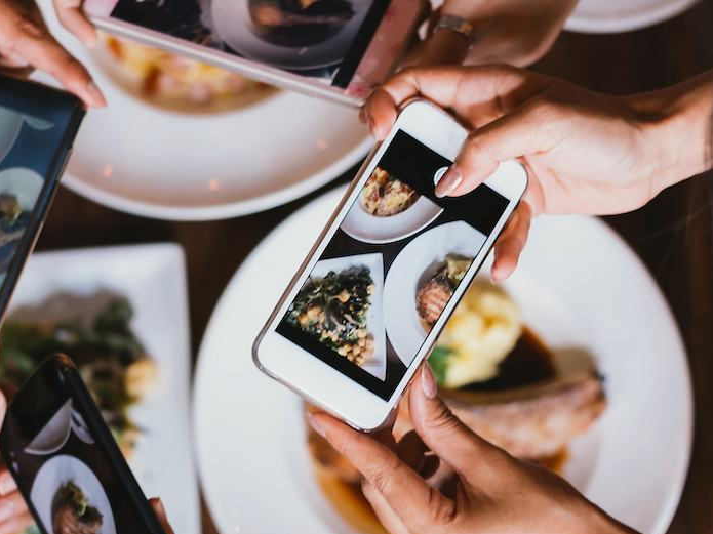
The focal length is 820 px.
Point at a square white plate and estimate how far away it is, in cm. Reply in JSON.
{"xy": [153, 464], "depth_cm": 43.5}
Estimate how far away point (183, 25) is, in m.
0.421
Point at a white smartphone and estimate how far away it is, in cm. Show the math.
Position in the image: (386, 273)
Edge pixels: (312, 403), (465, 130)
Size in pixels = √((465 - 312)² + (403 - 130)²) = 313 px
True size ≈ 13.7 cm
Depth = focal length · true size / size in pixels = 820 · 13.7 / 313 = 35.9 cm
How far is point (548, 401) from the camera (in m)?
0.428
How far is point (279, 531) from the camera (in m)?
0.416
